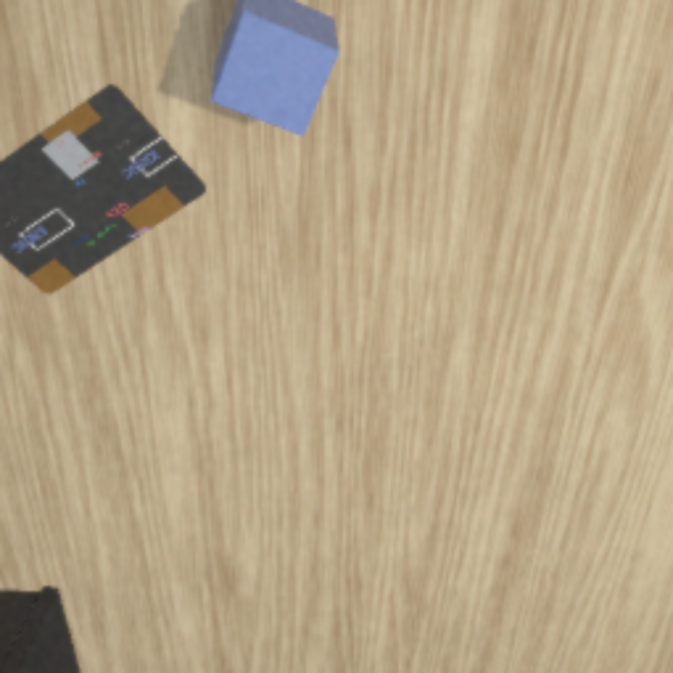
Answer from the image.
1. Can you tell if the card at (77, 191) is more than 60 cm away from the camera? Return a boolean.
false
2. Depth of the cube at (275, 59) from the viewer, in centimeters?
33.7 cm
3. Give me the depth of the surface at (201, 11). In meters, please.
0.361 m
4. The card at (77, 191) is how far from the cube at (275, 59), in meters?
0.108 m
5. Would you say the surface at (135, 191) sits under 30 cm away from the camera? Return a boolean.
false
